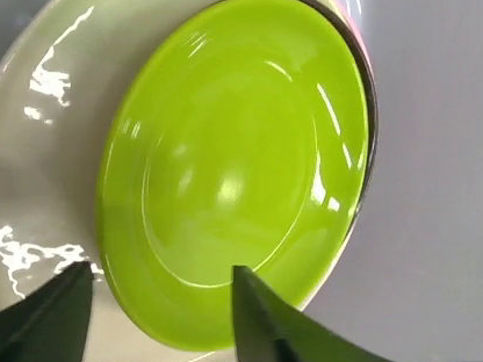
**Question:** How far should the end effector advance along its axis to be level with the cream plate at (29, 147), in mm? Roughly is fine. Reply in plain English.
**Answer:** Approximately 40 millimeters.

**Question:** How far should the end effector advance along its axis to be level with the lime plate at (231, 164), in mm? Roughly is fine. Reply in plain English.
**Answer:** Approximately 56 millimeters.

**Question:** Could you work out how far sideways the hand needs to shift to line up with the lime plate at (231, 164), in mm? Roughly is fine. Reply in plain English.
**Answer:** 27 millimeters right.

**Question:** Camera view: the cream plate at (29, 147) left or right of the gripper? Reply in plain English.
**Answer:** I'd say left.

